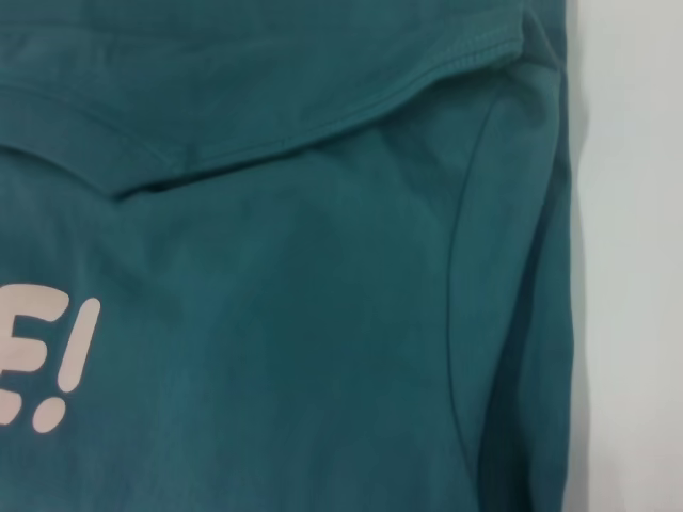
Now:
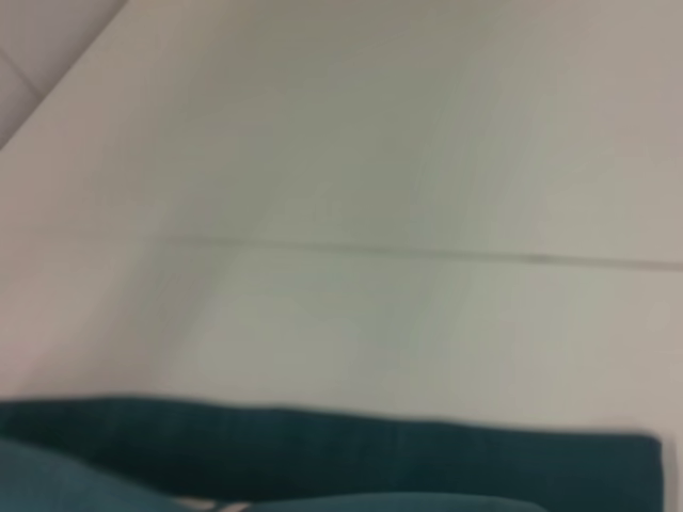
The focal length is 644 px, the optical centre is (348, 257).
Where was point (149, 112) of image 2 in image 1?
out of view
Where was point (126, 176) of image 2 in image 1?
out of view
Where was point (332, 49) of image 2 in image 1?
out of view
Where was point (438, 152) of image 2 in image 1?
out of view
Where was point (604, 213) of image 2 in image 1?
out of view
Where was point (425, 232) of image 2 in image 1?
out of view
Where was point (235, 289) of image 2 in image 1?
out of view
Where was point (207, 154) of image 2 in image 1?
out of view
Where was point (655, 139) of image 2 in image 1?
out of view
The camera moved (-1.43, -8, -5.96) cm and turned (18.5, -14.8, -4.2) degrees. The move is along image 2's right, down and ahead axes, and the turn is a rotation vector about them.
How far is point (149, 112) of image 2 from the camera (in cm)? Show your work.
In image 1: out of view, so can't triangulate
Depth ≈ 73.5 cm
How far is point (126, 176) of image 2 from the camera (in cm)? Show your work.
In image 1: out of view, so can't triangulate
Depth ≈ 66.3 cm
